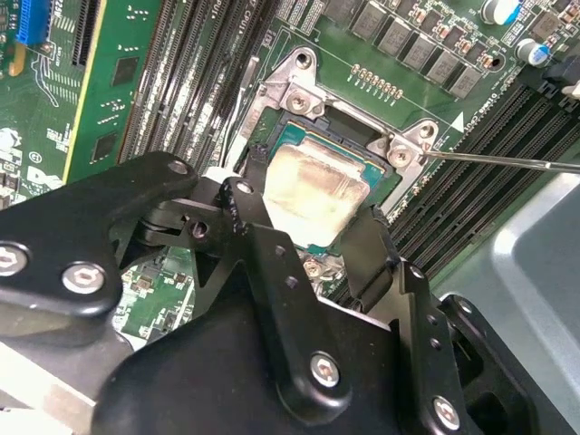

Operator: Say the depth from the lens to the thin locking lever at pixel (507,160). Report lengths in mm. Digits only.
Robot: 107
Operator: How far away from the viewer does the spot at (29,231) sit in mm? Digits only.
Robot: 62
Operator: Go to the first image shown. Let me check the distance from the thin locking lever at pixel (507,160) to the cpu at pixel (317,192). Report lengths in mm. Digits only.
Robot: 69
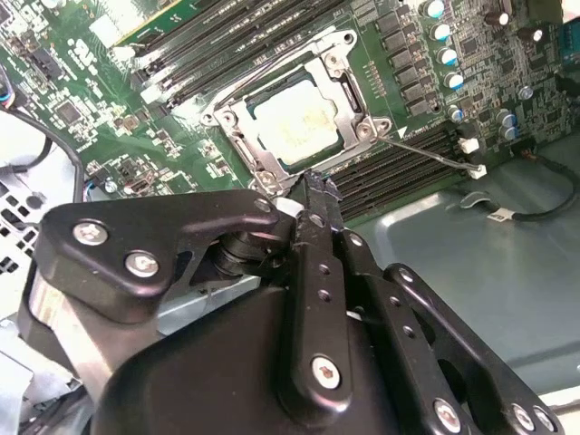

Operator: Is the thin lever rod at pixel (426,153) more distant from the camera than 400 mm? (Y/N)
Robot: N
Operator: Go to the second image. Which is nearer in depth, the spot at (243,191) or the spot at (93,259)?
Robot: spot at (93,259)
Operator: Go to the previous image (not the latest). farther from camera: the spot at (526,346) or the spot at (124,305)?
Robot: spot at (124,305)
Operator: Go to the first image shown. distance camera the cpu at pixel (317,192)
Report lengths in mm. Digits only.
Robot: 151
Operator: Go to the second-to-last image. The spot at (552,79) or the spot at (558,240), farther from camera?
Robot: spot at (558,240)
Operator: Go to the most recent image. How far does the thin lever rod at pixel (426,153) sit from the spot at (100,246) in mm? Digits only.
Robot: 209
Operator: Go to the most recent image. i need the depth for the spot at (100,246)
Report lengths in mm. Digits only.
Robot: 68
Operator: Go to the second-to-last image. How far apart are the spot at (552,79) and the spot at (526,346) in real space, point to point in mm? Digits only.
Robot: 99
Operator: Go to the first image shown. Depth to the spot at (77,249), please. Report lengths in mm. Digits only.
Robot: 64
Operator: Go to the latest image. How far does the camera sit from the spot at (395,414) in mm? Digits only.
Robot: 69
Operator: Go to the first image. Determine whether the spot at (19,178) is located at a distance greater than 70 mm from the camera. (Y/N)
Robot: Y
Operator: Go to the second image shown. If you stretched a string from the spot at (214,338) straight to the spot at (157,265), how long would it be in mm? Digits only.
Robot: 18
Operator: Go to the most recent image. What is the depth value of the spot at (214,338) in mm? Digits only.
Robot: 66
